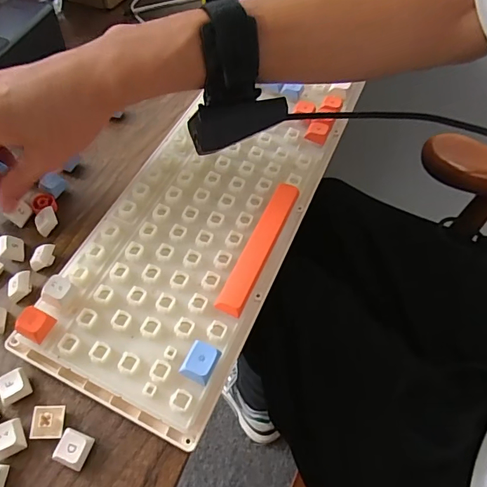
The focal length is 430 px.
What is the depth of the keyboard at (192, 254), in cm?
32.9
